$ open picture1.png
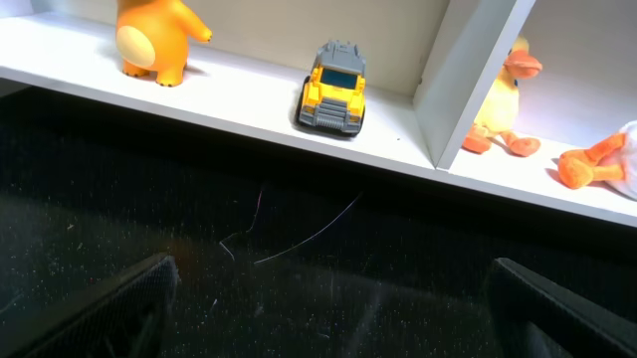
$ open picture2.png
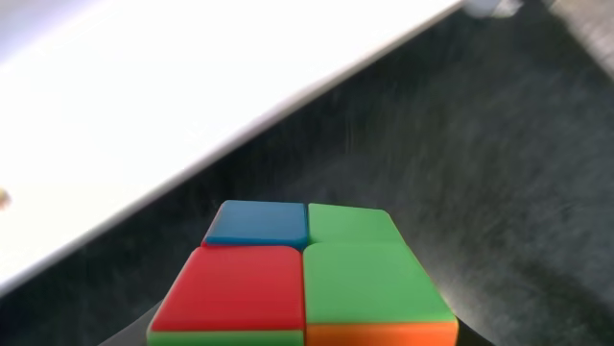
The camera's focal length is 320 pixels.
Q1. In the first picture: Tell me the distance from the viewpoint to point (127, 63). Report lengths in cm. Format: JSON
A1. {"value_cm": 32.5}

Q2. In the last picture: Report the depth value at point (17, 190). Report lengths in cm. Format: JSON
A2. {"value_cm": 22.9}

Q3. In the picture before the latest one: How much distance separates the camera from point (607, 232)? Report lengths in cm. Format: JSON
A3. {"value_cm": 44.1}

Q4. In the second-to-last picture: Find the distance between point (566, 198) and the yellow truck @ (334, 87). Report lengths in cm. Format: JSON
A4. {"value_cm": 24.3}

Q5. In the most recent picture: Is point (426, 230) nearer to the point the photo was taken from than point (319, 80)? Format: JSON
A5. {"value": false}

